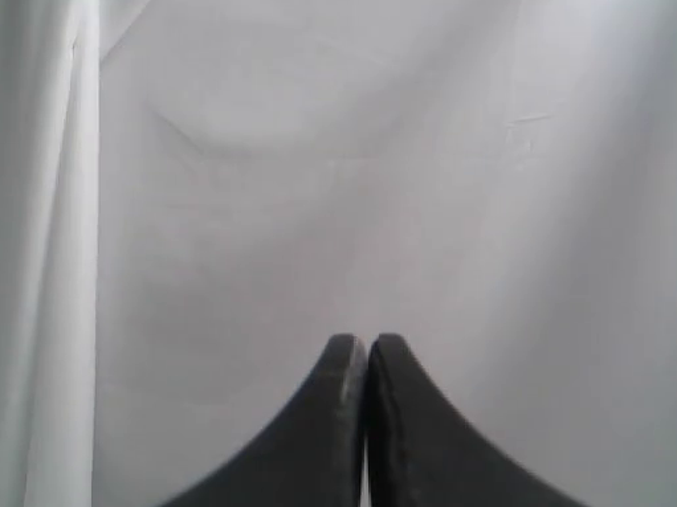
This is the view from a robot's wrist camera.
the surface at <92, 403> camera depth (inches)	27.4
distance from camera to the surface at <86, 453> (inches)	27.8
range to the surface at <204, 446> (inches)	27.0
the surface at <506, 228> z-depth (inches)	22.5
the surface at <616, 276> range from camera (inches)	21.8
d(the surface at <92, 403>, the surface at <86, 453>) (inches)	2.2
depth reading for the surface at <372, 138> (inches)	22.9
